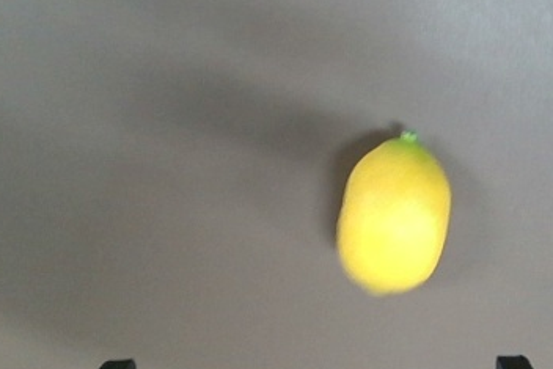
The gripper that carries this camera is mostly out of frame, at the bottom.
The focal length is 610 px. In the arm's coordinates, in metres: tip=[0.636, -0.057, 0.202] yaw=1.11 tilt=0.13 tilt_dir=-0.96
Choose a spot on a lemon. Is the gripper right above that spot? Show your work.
Lemon: pixel (395, 204)
Where the gripper would land: (354, 184)
Offset right in the picture: about 0.022 m
Offset up in the picture: about -0.007 m
Picture right, in the arm's axes = (cos(yaw), sin(yaw)) = (cos(1.11), sin(1.11)) = (0.445, 0.896)
Picture up, in the arm's axes = (-sin(yaw), cos(yaw)) = (-0.896, 0.445)
Move = offset right * picture right + offset up * picture up = 0.022 * (0.445, 0.896) + (-0.007) * (-0.896, 0.445) = (0.016, 0.017) m
Target = tip + move = (0.636, -0.057) + (0.016, 0.017) = (0.652, -0.040) m
Distance to move = sqrt(0.016^2 + 0.017^2) = 0.023 m
Lined up (within 0.02 m)? 0.023 >= 0.02, so no
